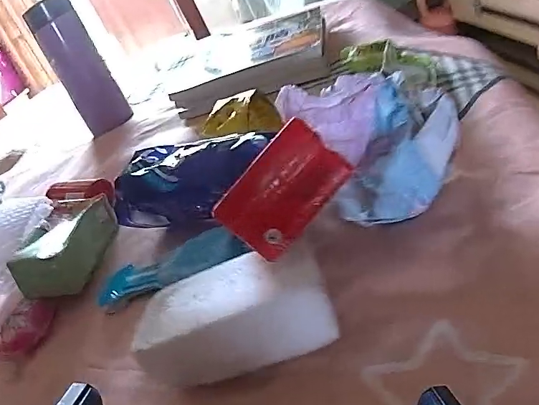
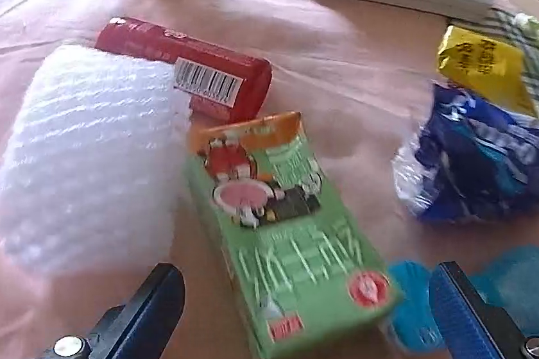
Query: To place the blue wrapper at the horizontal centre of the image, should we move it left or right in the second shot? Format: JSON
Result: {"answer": "left"}
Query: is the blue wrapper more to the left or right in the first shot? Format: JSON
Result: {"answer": "left"}
